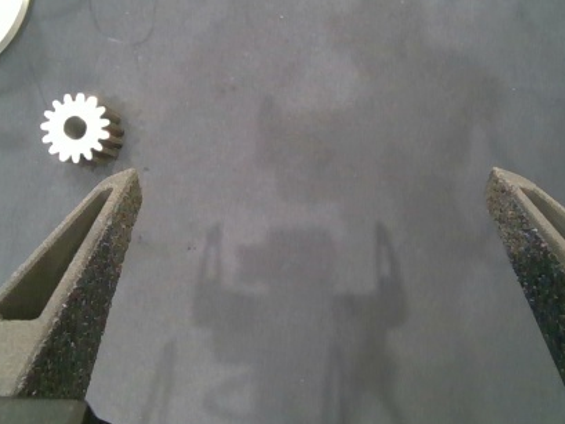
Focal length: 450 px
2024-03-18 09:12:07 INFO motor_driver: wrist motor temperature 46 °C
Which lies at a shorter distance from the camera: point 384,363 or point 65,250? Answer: point 65,250
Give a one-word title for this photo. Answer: Gear
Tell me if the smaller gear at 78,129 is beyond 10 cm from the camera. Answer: Yep.
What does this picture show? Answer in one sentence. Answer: A small metal gear lies on a dark grey surface, with the two jaws of an open gripper at the left and right edges.
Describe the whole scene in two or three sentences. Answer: The camera looks down at a dark grey surface between two open, rough-textured gripper jaws. A small toothed metal gear with a hole in its centre sits at the upper left, and part of a pale, curved object shows in the top left corner. Soft shadows fall across the middle of the surface.
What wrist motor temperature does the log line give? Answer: The log line gives a wrist motor temperature of 46 °C.
